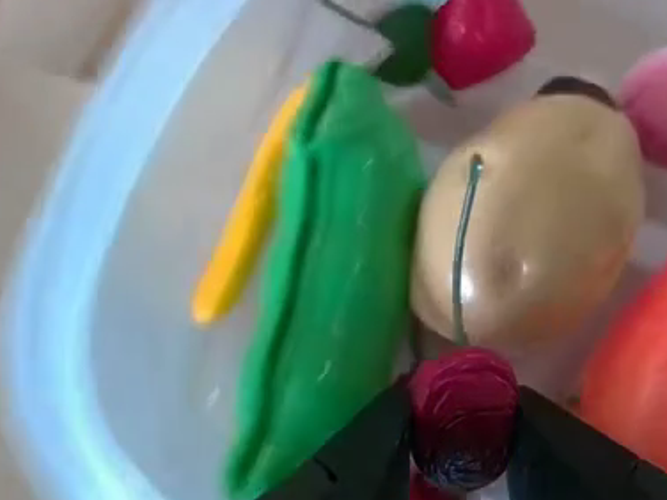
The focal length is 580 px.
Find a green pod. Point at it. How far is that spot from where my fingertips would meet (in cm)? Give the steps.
Where the fingertips would meet: pixel (467, 415), depth ≈ 11.0 cm
Green pod: pixel (332, 321), depth ≈ 11.6 cm
Ahead = object depth - fingertip depth = 11.6 - 11.0 = 0.6 cm
Right of the fingertips ≈ -2.7 cm
Down from the fingertips ≈ -1.8 cm
Total distance = √(ahead² + right² + down²) = √(0.6² + (-2.7)² + (-1.8)²) = 3.3 cm
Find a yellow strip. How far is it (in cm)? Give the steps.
Location: (222, 282)
Opposite edges: (205, 324), (308, 86)
Apparent span = √((308 - 205)² + (324 - 86)²) = 259 px
Real span ≈ 6.2 cm
Depth = focal length × real span / apparent span = 580 × 6.2 / 259 = 13.9 cm
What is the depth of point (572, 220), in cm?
11.5
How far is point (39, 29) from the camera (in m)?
0.169
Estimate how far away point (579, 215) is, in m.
0.116
